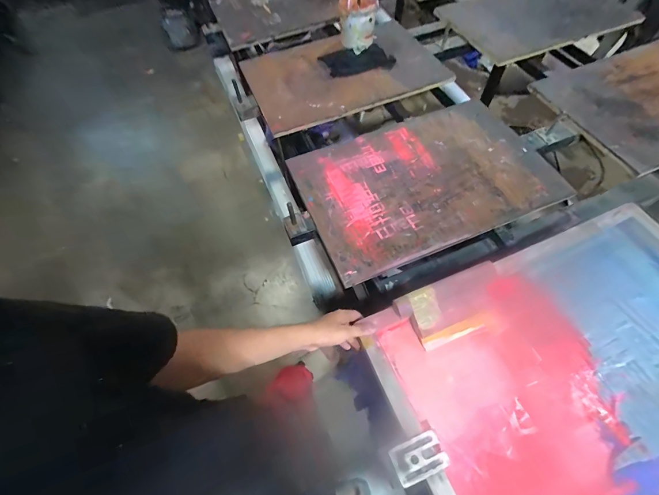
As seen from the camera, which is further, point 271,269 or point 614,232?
point 271,269

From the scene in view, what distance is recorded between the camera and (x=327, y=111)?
39.65 inches

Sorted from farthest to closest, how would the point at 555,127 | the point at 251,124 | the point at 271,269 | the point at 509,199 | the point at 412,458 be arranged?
the point at 251,124
the point at 271,269
the point at 555,127
the point at 509,199
the point at 412,458

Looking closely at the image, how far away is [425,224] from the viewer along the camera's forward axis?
2.489 feet

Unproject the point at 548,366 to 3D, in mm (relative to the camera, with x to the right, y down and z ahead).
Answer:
(390, 212, 580)

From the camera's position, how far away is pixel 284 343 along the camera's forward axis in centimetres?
52.6

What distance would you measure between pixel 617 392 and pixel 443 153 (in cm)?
62.9

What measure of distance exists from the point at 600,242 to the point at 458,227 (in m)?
0.268

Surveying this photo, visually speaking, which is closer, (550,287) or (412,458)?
(412,458)

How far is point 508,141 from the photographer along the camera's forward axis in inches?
35.03

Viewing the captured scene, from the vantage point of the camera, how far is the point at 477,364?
58.4 centimetres

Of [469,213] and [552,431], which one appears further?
[469,213]

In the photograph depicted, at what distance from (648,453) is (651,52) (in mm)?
1184

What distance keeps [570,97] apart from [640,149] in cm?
24.5

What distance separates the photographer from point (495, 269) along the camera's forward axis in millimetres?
631

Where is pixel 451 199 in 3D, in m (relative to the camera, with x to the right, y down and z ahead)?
(0.296, -0.115, 0.791)

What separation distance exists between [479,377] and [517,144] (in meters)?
0.637

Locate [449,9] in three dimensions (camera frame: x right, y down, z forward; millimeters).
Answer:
(491, -976, 1337)

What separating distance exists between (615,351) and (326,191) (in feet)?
2.155

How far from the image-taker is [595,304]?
24.31 inches

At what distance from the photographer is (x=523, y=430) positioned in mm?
534

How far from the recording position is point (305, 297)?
1.652 m

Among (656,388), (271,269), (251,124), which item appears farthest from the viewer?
(251,124)
